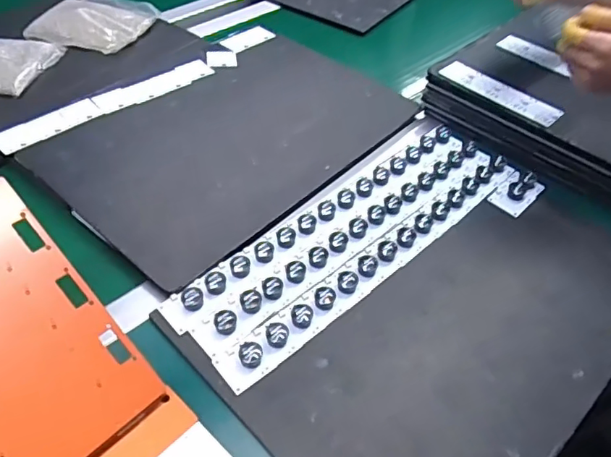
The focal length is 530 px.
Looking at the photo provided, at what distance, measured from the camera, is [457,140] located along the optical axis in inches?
29.58

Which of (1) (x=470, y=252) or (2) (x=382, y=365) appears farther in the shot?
(1) (x=470, y=252)

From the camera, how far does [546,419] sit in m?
0.492

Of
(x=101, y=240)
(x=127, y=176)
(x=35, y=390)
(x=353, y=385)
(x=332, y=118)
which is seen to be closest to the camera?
(x=35, y=390)

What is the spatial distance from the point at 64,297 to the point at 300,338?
0.223 m

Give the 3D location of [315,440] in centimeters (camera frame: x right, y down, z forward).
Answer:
(0.9, 18.7, 46.8)

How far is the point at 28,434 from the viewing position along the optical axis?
40.1cm

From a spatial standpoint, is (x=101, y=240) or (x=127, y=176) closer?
(x=101, y=240)

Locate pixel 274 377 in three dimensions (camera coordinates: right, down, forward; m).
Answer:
(-0.030, 0.141, 0.506)

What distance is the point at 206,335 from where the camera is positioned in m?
0.531

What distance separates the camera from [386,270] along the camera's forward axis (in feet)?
1.958

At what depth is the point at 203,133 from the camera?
732mm

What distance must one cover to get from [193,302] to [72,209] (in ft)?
0.677

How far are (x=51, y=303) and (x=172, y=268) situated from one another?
0.529 feet

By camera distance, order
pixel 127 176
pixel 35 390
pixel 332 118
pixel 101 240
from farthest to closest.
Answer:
pixel 332 118, pixel 127 176, pixel 101 240, pixel 35 390

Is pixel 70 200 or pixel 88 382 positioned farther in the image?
pixel 70 200

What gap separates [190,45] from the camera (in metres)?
0.892

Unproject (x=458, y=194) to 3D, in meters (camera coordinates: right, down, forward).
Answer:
(0.191, -0.042, 0.663)

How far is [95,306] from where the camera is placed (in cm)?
45.1

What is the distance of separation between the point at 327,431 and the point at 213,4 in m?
0.856

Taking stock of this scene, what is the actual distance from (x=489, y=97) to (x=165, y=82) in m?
0.471

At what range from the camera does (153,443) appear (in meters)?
0.430

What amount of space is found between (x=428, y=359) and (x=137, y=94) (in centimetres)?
55.1
